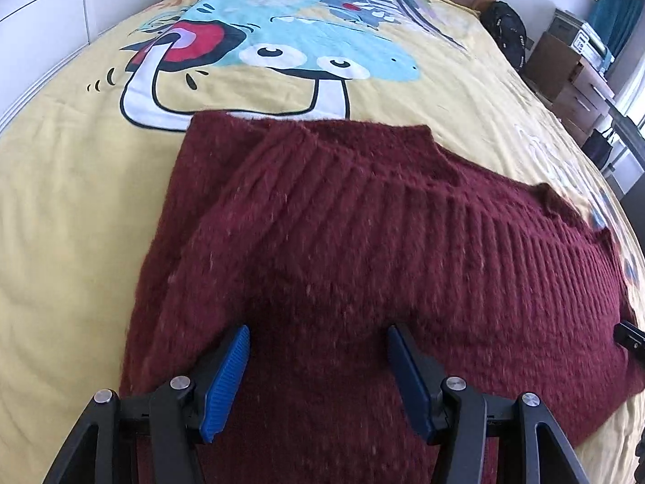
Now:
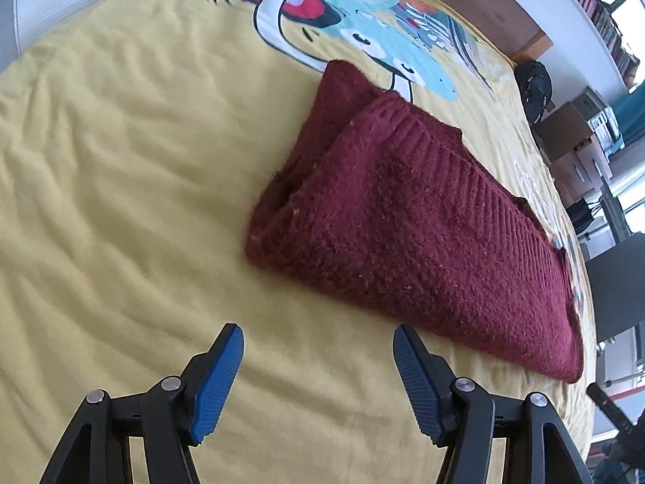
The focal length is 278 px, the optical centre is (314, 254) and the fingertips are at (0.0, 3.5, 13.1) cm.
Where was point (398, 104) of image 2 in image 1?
[290, 144]
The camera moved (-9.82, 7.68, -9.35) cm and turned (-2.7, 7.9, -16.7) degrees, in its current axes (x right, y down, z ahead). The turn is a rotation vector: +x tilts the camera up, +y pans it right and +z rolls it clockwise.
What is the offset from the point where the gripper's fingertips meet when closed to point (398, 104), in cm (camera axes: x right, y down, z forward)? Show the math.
Same point in image 1: (290, 144)
Lens distortion: too large to triangulate
Depth by eye ≈ 24.0 cm
Right of the camera ≈ 8.3 cm
Down from the camera ≈ -14.9 cm
Offset = (right, down, depth) - fingertips = (8.3, -14.9, 24.0) - (0.0, 3.5, 13.1) = (8.3, -18.4, 10.9) cm
If I closed now, would that point be between the fingertips? no
